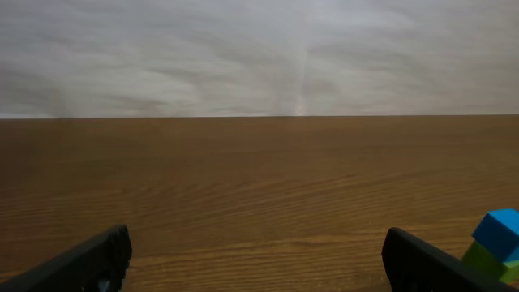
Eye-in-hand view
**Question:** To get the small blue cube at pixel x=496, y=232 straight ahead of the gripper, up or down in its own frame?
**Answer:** Down

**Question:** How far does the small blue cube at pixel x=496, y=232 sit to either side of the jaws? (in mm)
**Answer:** Right: 191 mm

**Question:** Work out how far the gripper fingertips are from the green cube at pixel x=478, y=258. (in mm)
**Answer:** ~244 mm

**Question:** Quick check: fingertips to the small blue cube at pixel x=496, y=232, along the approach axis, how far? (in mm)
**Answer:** ~100 mm

